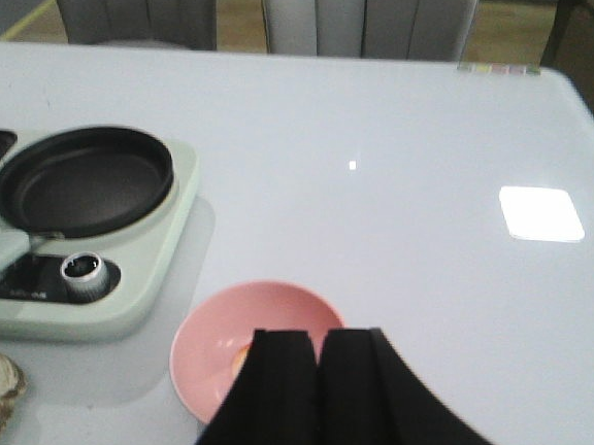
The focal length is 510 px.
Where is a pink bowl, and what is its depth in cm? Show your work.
Position in the image: (213, 337)
Edge pixels: (173, 380), (317, 296)
Apparent span = √((317 - 173)² + (380 - 296)²) = 167 px
Real span ≈ 13.0 cm
Depth = focal length · real span / apparent span = 510 · 13.0 / 167 = 39.7 cm
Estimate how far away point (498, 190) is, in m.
0.619
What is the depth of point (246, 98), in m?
0.759
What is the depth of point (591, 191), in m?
0.622
